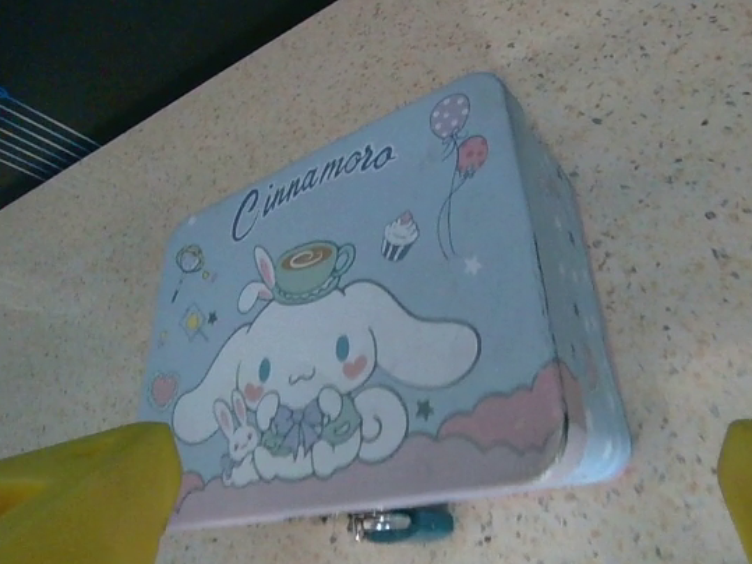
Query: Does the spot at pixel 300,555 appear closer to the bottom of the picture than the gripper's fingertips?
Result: Yes.
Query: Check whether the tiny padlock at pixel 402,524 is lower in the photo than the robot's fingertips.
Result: Yes.
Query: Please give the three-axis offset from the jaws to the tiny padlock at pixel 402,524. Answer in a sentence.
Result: The fingertips need to go 1.4 cm left, 9.7 cm down and 5.7 cm forward.
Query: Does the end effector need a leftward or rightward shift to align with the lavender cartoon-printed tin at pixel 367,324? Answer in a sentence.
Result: For the lavender cartoon-printed tin at pixel 367,324, it's left.
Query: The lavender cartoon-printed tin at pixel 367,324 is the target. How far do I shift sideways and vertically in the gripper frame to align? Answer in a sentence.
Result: To line the gripper up with the lavender cartoon-printed tin at pixel 367,324 in its own frame, it should move 2.4 cm left and 2.4 cm down.
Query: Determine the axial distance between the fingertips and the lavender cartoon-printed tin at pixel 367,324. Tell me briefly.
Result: Looks like 7.2 cm.
